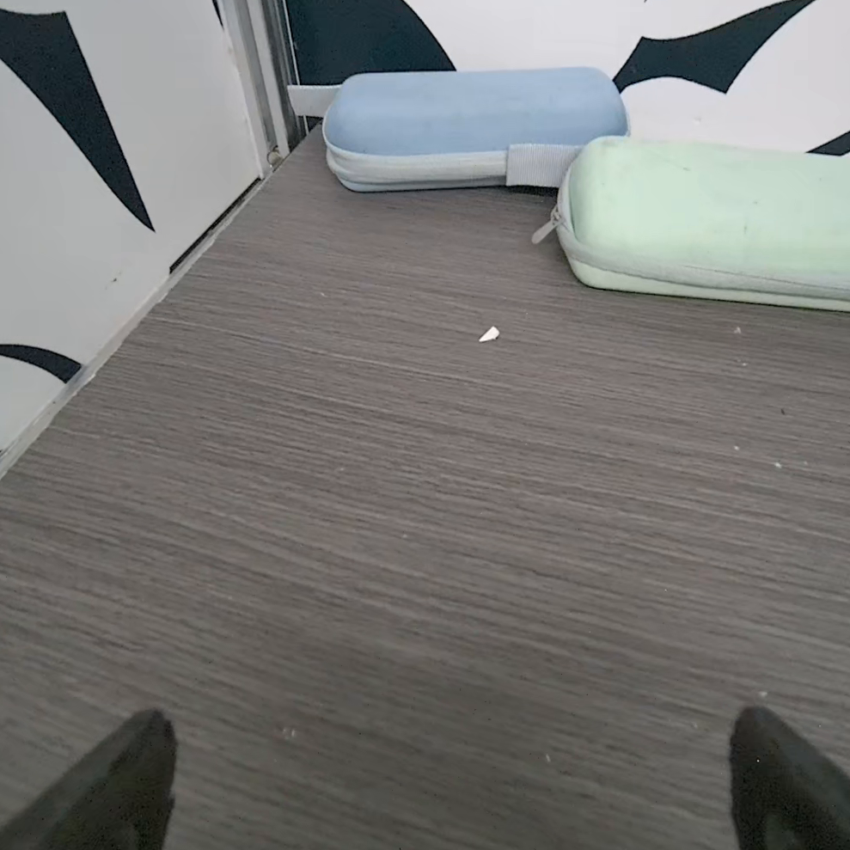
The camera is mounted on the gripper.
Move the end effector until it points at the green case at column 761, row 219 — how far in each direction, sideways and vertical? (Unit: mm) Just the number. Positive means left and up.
(-147, +50)
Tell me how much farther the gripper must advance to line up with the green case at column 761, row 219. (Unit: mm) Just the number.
203
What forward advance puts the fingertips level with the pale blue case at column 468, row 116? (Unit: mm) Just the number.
311
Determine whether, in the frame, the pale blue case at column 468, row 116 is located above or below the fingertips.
above
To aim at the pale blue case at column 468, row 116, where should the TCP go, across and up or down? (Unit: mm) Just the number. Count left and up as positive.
(-25, +88)
